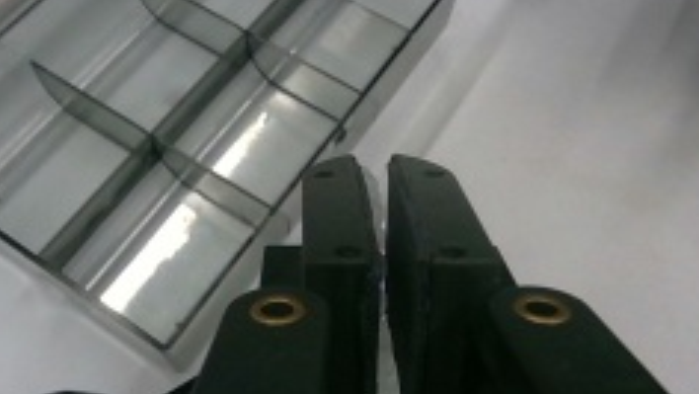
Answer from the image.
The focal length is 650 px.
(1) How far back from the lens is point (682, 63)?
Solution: 29.9cm.
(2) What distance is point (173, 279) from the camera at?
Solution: Looks like 23.2cm.
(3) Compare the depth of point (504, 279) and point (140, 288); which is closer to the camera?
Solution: That would be point (504, 279).
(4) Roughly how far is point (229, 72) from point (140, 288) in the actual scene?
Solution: It comes to 9.7cm.
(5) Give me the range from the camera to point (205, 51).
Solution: It's about 28.1cm away.
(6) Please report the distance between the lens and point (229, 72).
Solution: It's roughly 27.0cm from the lens.
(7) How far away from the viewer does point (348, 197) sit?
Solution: 10.7cm.
